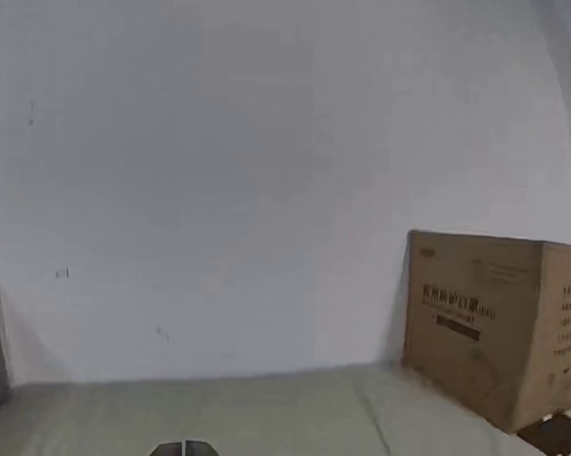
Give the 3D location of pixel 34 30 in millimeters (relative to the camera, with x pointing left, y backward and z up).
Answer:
(848, -946, 827)

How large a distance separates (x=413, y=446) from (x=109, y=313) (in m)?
0.994

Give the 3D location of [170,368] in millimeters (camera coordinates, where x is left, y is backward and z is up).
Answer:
(381, -1053, -479)

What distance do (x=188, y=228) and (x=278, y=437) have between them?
27.28 inches

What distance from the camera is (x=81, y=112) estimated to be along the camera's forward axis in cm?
99.7

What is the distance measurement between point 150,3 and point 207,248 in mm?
953

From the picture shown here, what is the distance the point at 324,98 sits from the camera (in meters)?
1.238

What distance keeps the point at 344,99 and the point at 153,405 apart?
123.5 cm

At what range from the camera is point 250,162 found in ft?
3.786

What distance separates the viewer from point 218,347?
110.4 cm

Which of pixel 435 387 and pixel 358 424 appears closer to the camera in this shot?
pixel 358 424

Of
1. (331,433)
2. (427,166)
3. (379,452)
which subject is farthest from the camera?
(427,166)

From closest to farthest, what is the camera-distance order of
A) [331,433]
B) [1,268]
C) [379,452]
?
[379,452] → [331,433] → [1,268]

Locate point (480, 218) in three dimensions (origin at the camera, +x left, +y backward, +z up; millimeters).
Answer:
(-875, -1430, 84)

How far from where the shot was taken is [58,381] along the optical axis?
3.054 feet

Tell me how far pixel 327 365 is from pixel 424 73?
126.2 centimetres

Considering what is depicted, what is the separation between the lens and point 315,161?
1220 millimetres

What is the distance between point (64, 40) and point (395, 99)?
1.248m

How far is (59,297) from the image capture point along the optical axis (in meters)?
0.953

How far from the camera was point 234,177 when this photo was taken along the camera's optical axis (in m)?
1.137

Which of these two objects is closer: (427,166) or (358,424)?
(358,424)

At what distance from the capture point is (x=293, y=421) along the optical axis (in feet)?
2.666

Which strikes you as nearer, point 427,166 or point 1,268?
point 1,268
